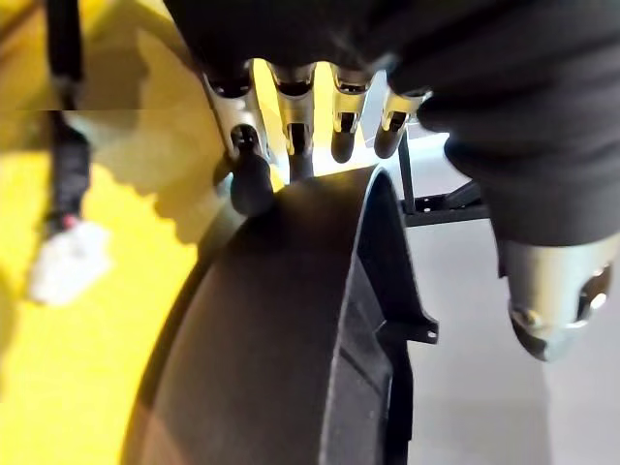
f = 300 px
Q: Work out which of point (x=581, y=308) and point (x=29, y=277) is closer to the camera.
A: Point (x=29, y=277).
Q: Can you measure point (x=138, y=438) to point (x=109, y=341)?
A: Approximately 0.03 m.
Q: Estimate the distance that separates point (x=46, y=246) and point (x=483, y=191).
A: Approximately 0.10 m.
Q: what depth is point (x=109, y=341) at
A: Approximately 0.08 m.
